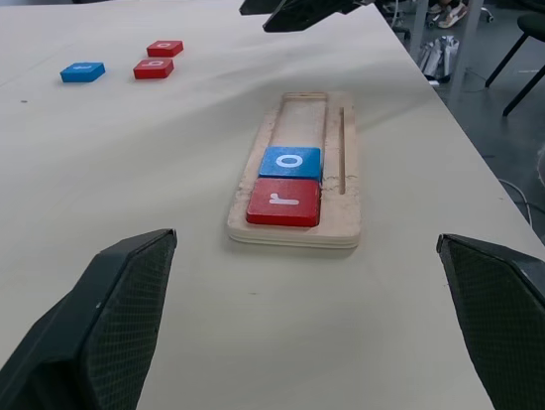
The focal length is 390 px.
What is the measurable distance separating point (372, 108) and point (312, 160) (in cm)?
10.2

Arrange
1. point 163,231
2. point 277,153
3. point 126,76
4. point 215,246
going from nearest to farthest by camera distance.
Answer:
point 163,231 < point 215,246 < point 277,153 < point 126,76

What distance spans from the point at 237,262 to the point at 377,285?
59 millimetres

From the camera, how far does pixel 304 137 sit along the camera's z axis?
24.4 centimetres

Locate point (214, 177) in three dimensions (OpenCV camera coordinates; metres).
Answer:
(-0.033, -0.015, 0.222)

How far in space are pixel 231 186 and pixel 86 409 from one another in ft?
0.527

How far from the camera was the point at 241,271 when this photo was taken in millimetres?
161

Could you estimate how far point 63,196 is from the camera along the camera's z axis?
214mm

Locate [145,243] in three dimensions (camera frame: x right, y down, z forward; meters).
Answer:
(-0.028, 0.008, 0.084)

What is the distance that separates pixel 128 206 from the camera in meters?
0.203

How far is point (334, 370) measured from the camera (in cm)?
12.0

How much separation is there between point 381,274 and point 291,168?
0.246 feet

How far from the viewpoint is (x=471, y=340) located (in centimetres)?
8.5

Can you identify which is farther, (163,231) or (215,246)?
(215,246)

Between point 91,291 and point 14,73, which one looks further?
point 14,73

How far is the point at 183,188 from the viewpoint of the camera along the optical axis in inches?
8.44

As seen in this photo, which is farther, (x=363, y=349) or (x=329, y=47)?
(x=329, y=47)

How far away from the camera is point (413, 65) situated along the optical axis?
1.171 ft

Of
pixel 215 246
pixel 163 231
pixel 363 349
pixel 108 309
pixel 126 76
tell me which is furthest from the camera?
pixel 126 76

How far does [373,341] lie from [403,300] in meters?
0.024

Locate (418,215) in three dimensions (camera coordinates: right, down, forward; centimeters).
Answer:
(7.0, 0.5, 18.4)

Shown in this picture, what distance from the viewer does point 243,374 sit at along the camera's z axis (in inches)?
4.71

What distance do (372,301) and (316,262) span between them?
0.029 meters
